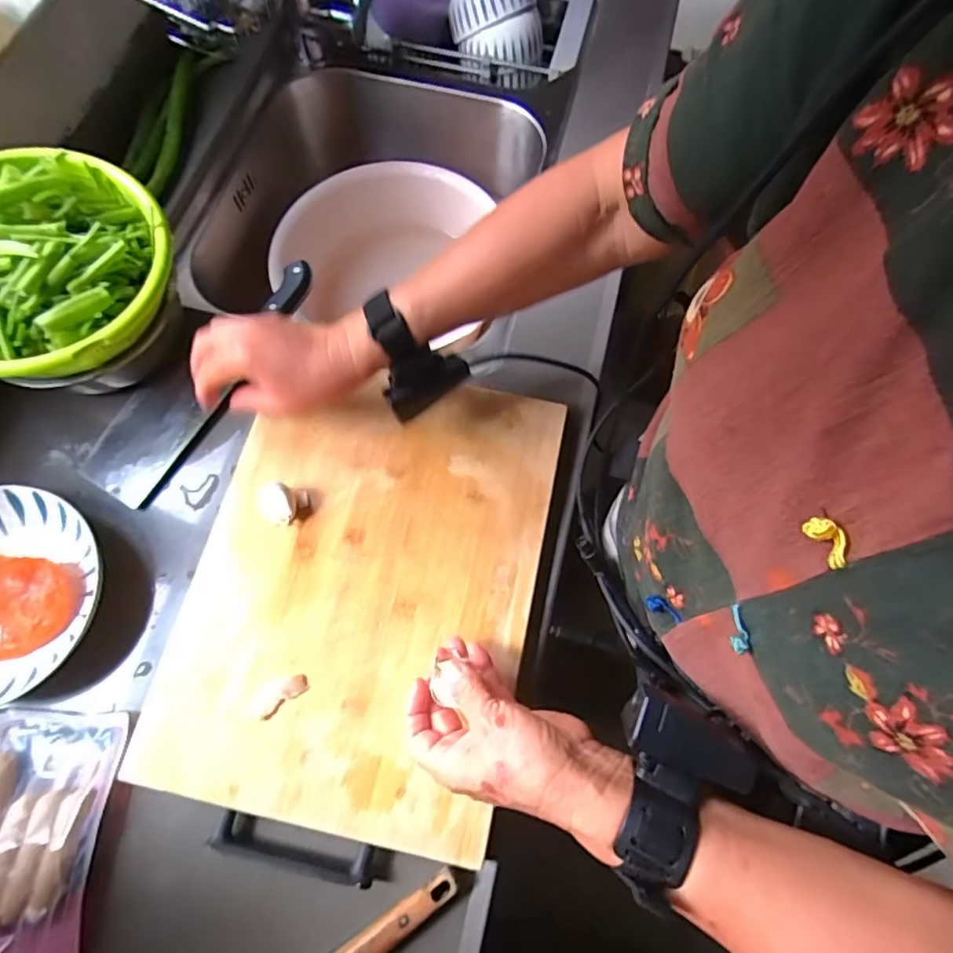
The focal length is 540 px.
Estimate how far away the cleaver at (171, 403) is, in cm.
53.1
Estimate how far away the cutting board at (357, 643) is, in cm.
44.8
